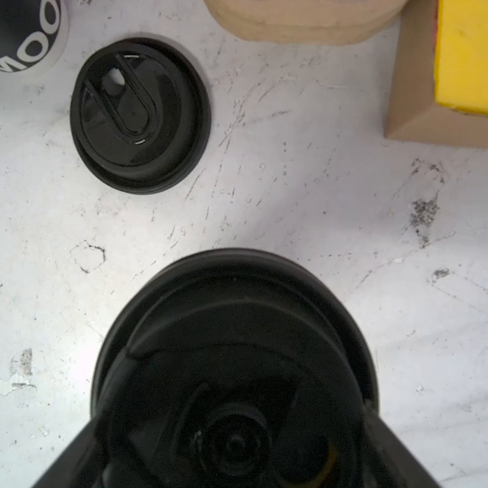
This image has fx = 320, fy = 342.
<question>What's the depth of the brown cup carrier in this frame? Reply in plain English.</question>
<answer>Approximately 13.8 cm.</answer>
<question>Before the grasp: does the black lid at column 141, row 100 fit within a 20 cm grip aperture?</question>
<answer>yes</answer>
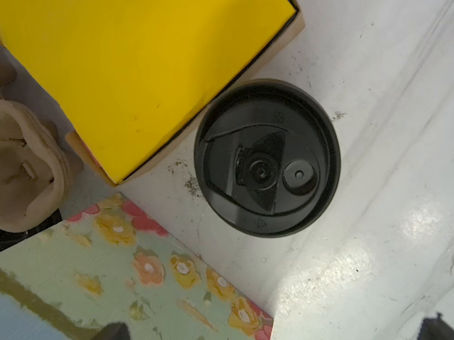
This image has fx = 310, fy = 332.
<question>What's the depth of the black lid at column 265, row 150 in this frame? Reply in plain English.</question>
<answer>Approximately 16.9 cm.</answer>
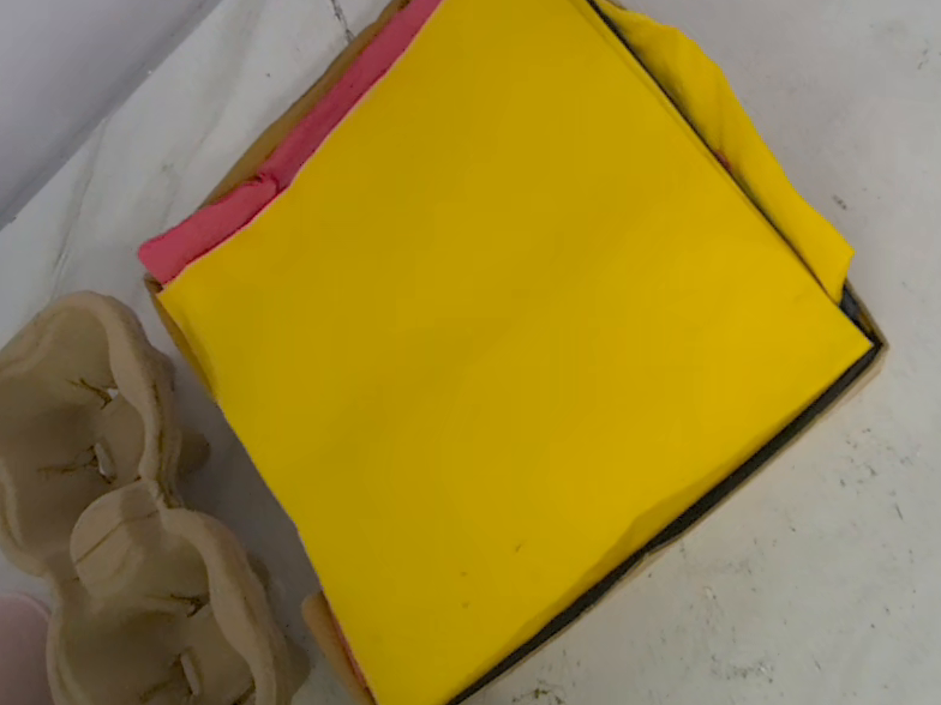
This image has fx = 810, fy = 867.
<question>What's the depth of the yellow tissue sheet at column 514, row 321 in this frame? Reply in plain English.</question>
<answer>Approximately 29.0 cm.</answer>
